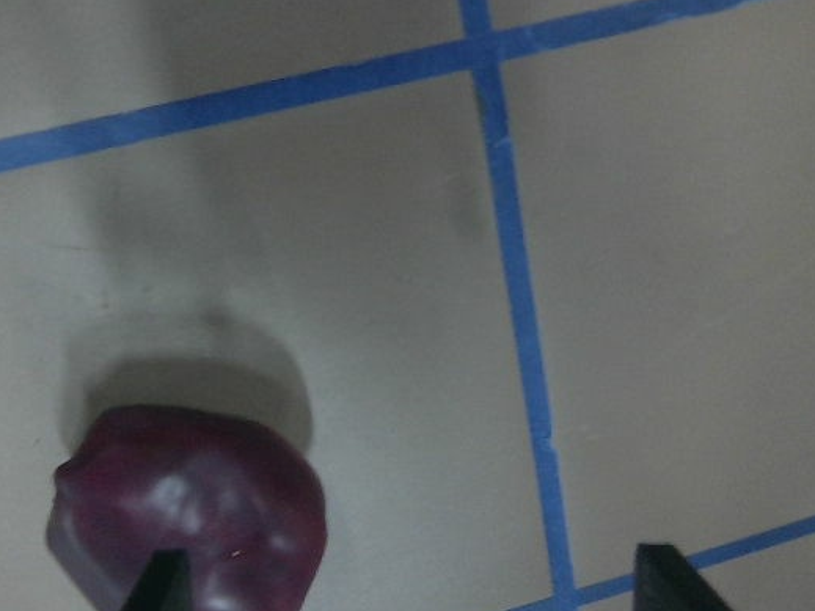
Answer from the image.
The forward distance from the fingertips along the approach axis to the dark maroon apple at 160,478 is 2.6in.
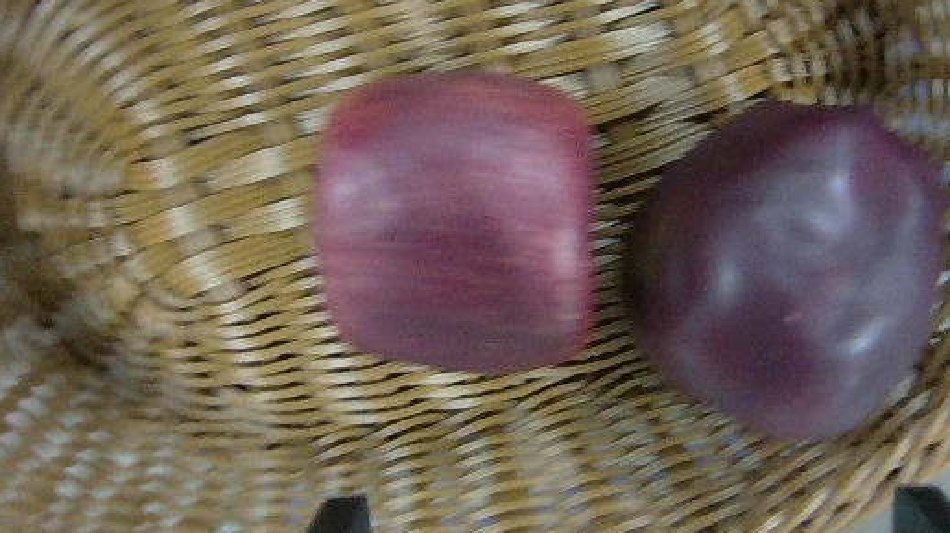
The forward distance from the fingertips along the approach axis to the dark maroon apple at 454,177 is 1.3in.
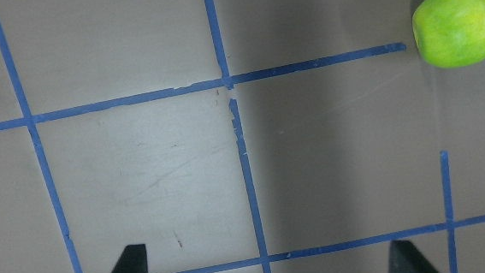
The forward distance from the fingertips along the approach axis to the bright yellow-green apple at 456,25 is 9.5in.
